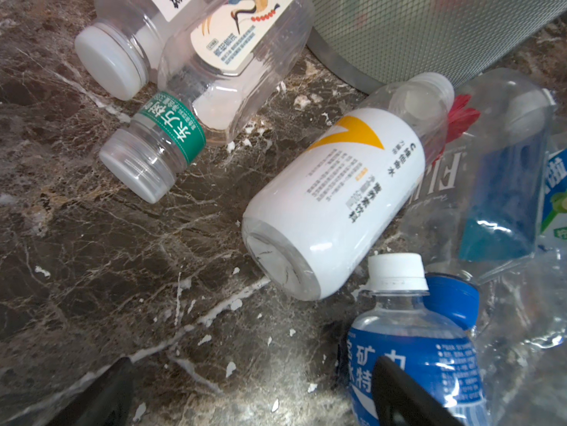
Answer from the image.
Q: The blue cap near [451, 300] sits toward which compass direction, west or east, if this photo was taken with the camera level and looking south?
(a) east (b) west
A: (b)
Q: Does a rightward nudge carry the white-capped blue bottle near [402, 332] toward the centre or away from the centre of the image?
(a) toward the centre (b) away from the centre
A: (b)
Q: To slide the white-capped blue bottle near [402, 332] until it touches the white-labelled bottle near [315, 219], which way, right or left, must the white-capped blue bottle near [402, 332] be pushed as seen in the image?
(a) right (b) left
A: (b)
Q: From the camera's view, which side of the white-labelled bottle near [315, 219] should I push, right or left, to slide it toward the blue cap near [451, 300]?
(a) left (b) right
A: (a)
